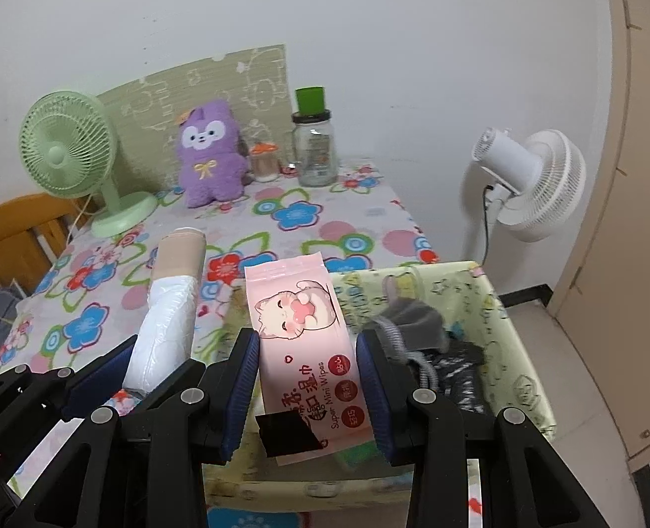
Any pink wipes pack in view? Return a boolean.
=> true
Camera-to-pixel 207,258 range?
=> 42.5cm
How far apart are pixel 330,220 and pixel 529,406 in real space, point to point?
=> 38.6cm
